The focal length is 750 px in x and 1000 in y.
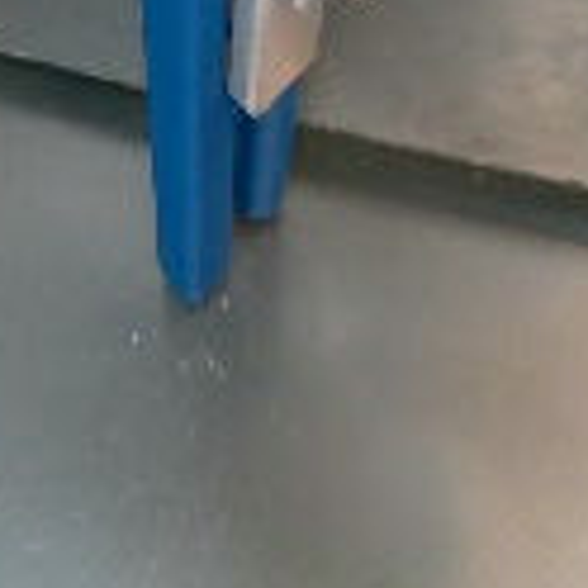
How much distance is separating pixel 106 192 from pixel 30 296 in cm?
3.2

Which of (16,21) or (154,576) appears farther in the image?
(16,21)

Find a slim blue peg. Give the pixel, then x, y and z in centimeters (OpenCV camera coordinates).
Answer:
(196, 64), at (-1.8, -3.2, 13.6)

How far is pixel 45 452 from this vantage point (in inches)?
7.01

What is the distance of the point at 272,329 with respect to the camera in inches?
7.70

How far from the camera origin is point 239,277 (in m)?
0.201

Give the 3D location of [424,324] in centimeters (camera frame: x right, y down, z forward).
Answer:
(3.3, 0.5, 19.9)

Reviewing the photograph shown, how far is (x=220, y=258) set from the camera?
18.9cm

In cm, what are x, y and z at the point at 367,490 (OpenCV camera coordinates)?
(1.6, 3.4, 18.2)

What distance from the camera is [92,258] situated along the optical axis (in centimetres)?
19.9

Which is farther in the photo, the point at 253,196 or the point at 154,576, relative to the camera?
the point at 253,196

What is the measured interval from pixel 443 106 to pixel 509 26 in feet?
0.074

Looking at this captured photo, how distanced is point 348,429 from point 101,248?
2.93 inches

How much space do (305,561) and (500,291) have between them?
75 mm

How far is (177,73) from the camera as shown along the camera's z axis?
0.456 ft

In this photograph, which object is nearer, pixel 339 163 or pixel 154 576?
pixel 154 576

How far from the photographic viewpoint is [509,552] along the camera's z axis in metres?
0.179

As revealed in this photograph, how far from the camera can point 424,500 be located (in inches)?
7.17
